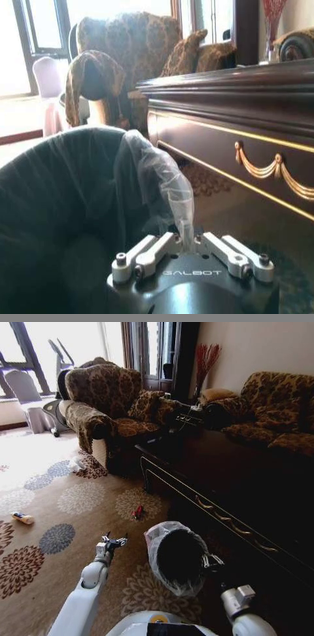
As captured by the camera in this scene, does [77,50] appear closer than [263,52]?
Yes

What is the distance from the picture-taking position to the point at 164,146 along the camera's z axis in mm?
894

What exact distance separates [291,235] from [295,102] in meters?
0.640

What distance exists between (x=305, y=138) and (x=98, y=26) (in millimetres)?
1811

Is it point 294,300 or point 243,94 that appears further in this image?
point 294,300

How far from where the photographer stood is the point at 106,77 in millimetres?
1275

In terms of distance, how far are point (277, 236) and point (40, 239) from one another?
86.7 cm

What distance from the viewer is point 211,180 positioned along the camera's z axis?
1345mm

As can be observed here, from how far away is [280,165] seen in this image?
0.388 m

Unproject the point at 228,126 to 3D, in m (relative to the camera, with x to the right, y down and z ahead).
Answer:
(0.178, -0.056, 0.516)

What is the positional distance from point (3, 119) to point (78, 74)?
2769 millimetres

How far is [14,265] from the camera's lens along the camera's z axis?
21.2 cm

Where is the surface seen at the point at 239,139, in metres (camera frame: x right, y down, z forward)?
(0.195, -0.032, 0.490)

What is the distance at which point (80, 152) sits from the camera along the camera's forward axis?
0.240m

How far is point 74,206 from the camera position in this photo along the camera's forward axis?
243 mm

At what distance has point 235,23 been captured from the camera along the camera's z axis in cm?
259.4

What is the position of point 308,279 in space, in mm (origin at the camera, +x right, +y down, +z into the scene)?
(485, 295, 637)

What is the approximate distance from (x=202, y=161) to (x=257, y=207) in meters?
0.547

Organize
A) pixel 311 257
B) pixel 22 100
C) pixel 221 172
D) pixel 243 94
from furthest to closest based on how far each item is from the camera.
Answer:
pixel 22 100
pixel 311 257
pixel 221 172
pixel 243 94

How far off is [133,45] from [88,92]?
2.628ft

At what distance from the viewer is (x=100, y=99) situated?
1.337 m

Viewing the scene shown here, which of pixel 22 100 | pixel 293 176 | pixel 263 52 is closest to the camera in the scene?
pixel 293 176

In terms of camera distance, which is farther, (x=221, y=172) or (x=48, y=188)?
(x=221, y=172)
